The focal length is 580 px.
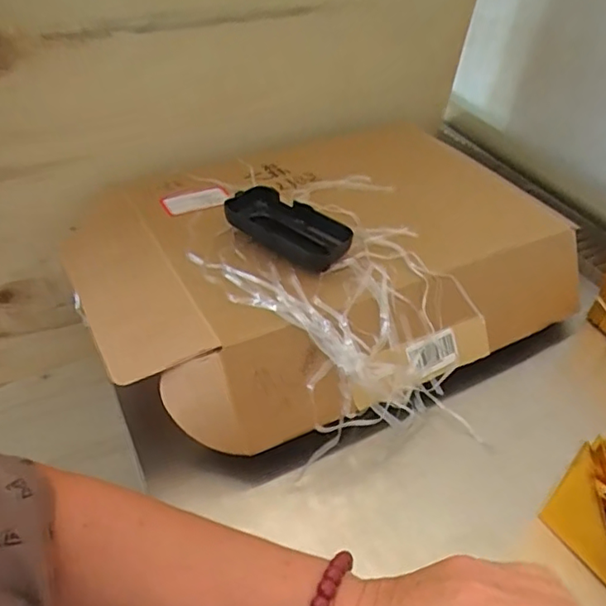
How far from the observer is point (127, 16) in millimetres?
505

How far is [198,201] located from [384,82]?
13.38 inches

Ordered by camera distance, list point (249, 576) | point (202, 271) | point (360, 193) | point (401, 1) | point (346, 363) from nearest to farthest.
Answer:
point (249, 576), point (346, 363), point (202, 271), point (360, 193), point (401, 1)

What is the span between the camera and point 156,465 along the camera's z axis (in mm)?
445

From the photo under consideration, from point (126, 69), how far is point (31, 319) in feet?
1.002

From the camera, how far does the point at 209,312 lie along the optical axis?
0.425 metres

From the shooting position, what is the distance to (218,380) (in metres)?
0.424

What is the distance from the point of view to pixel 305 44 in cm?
63.3

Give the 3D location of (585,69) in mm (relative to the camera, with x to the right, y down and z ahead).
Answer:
(322, -266, 664)

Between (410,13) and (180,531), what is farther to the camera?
(410,13)

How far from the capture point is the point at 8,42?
467mm

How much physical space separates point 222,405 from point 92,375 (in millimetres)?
390

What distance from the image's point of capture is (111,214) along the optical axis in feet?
1.794

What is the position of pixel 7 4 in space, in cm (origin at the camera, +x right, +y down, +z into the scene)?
(-22.8, -23.1, 45.1)

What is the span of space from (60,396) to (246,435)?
0.411 metres

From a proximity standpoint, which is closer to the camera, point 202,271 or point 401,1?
point 202,271

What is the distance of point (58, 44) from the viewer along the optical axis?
497 millimetres

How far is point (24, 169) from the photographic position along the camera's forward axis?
21.61 inches

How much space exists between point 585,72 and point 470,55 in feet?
0.531

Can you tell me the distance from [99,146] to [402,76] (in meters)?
0.409

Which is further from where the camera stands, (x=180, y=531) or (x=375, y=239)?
(x=375, y=239)

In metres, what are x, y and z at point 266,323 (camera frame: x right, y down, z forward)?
(-0.026, 0.014, 0.415)

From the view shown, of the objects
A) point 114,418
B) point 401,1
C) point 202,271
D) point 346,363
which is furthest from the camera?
point 114,418
